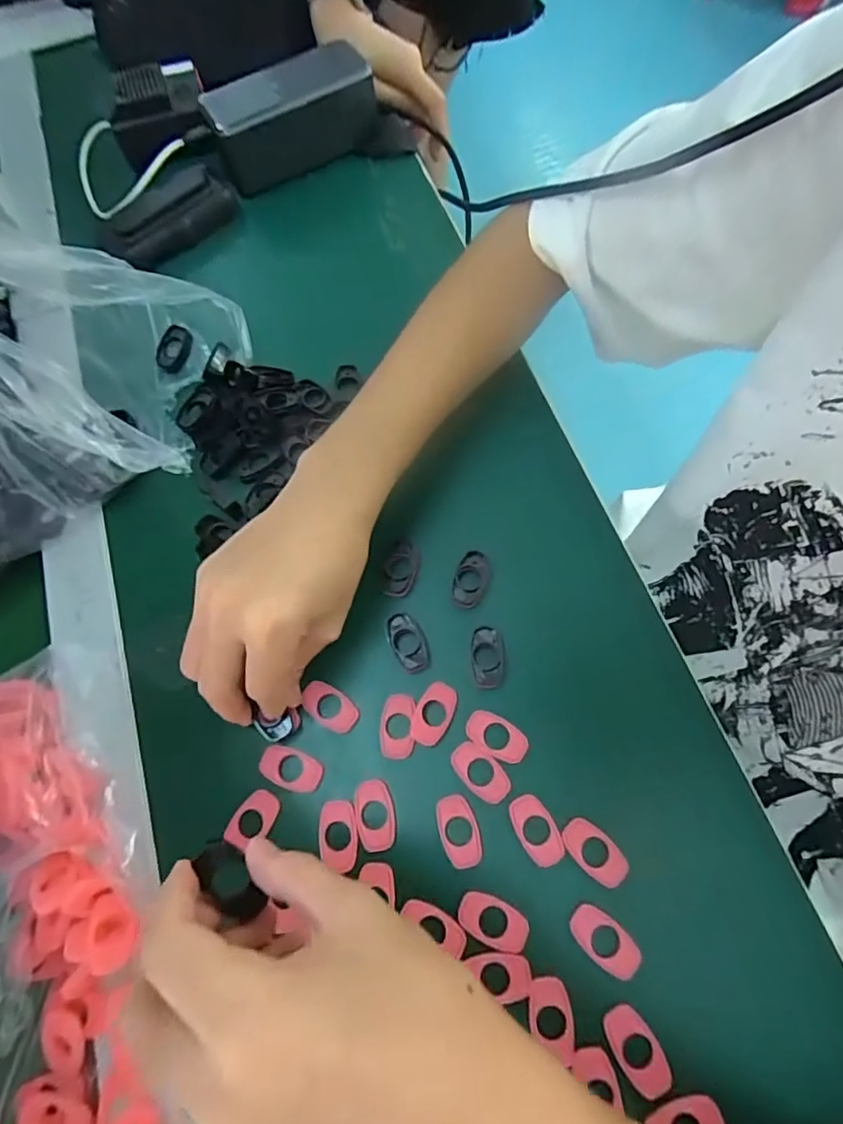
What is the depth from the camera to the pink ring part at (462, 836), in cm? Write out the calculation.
Opposite edges: (449, 795), (468, 869)
Physical size across the view ≈ 3.8 cm
Size in pixels = √((468 - 449)² + (869 - 795)²) = 76 px
Focal length ≈ 550 px
Depth = focal length · physical size / size in pixels = 550 · 3.8 / 76 = 27.5 cm
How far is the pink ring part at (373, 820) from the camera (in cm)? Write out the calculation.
Opposite edges: (370, 779), (381, 852)
Physical size across the view ≈ 3.7 cm
Size in pixels = √((381 - 370)² + (852 - 779)²) = 74 px
Depth = focal length · physical size / size in pixels = 550 · 3.7 / 74 = 27.5 cm
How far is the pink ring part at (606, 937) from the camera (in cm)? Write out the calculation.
Opposite edges: (574, 911), (636, 973)
Physical size across the view ≈ 4.1 cm
Size in pixels = √((636 - 574)² + (973 - 911)²) = 88 px
Depth = focal length · physical size / size in pixels = 550 · 4.1 / 88 = 25.6 cm
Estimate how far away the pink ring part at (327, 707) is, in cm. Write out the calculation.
Opposite edges: (304, 689), (354, 726)
Physical size across the view ≈ 3.4 cm
Size in pixels = √((354 - 304)² + (726 - 689)²) = 62 px
Depth = focal length · physical size / size in pixels = 550 · 3.4 / 62 = 30.2 cm
